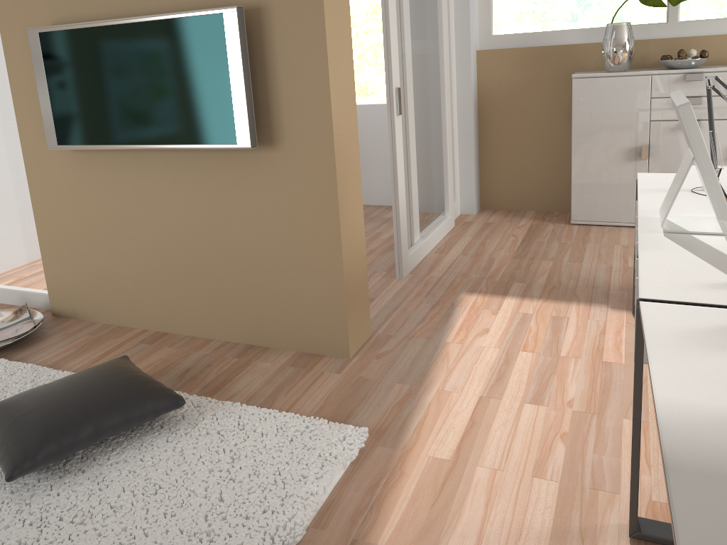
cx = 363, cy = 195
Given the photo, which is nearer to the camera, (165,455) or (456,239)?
(165,455)

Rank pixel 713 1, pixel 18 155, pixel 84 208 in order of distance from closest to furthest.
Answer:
pixel 84 208 → pixel 18 155 → pixel 713 1

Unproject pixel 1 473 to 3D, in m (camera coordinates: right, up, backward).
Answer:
(-1.21, -0.93, -2.08)

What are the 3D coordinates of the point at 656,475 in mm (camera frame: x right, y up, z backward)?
(899, -862, -1918)

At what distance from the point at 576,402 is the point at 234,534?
131 cm

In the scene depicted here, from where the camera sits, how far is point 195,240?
9.79 feet

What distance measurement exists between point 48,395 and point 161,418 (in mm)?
402

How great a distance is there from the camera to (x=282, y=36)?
2.56m

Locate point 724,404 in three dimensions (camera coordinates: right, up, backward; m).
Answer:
(0.62, -0.36, -1.07)

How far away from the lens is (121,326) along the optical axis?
130 inches

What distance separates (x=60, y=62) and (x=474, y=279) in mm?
2457

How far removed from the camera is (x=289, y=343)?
2.90 m

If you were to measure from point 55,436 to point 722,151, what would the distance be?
162 inches

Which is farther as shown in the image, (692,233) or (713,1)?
(713,1)

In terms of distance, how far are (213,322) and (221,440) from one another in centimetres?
92

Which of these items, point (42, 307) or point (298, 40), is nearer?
point (298, 40)

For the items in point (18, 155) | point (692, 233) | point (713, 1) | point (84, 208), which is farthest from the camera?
point (713, 1)

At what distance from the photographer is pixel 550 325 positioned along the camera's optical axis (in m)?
2.99

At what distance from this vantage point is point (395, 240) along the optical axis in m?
3.70

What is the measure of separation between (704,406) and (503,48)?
4141 mm

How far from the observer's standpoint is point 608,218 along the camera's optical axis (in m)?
4.51

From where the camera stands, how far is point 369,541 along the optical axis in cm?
173

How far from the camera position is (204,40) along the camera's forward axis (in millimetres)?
2572
